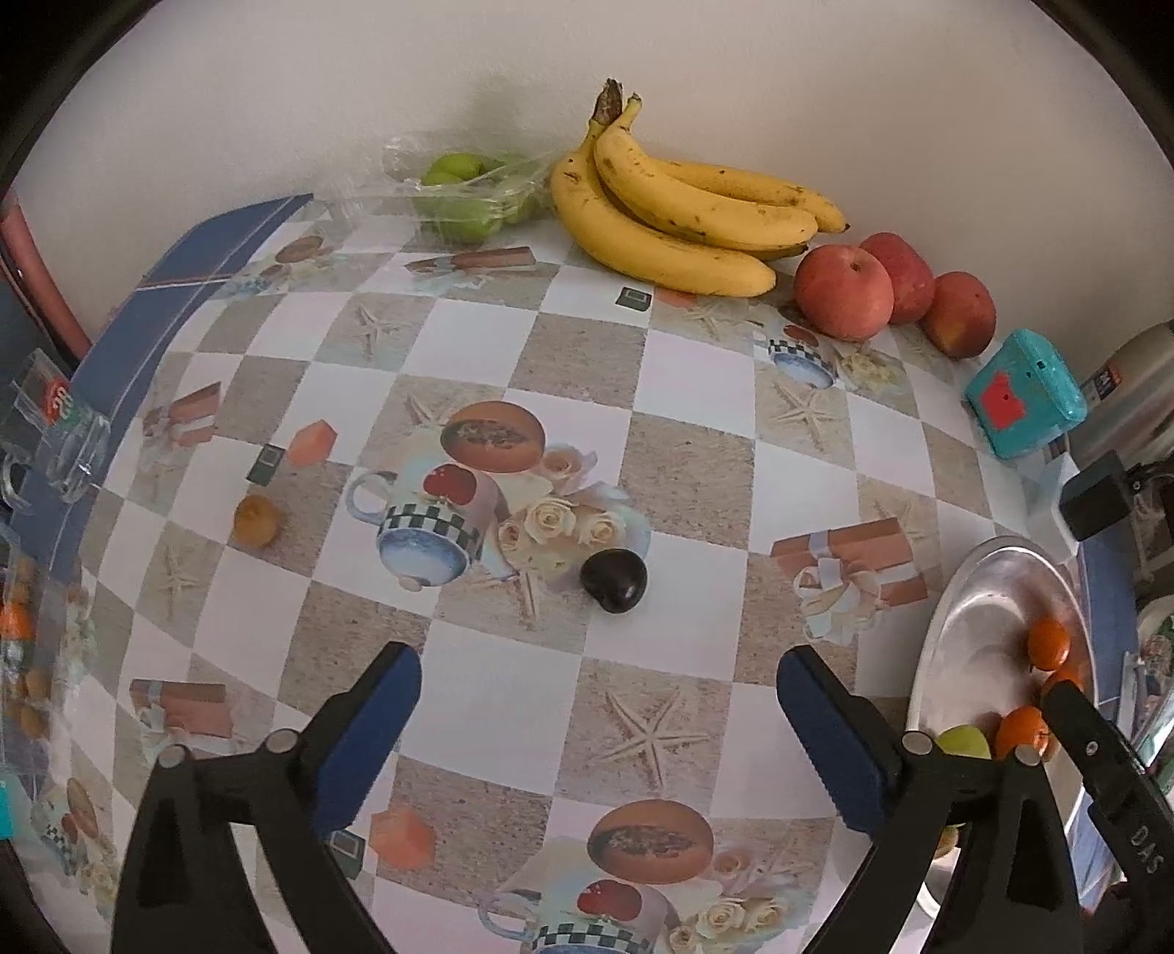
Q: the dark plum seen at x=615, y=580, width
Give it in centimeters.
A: My estimate is 2.6 centimeters.
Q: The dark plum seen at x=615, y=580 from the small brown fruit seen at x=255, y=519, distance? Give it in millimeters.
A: My estimate is 174 millimeters.
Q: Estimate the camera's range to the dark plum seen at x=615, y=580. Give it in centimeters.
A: The depth is 17.7 centimeters.
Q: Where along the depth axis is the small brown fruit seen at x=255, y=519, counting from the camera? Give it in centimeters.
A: 17.3 centimeters or so.
